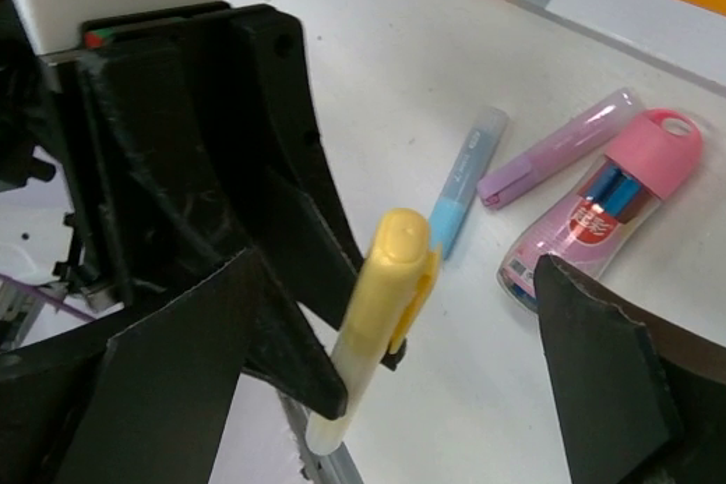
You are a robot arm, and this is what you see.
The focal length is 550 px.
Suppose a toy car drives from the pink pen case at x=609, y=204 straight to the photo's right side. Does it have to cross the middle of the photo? No
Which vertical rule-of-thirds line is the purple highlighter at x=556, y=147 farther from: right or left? Left
